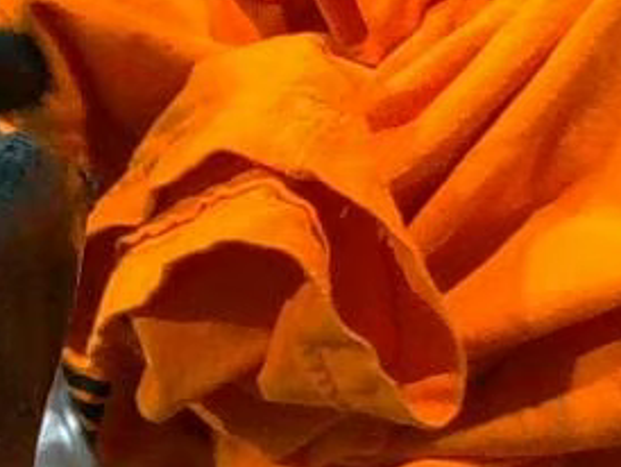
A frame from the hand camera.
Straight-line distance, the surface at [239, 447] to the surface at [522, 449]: 8.1 cm.
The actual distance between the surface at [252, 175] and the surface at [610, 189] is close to 8.7 cm.
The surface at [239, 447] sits 25.2 cm from the camera.
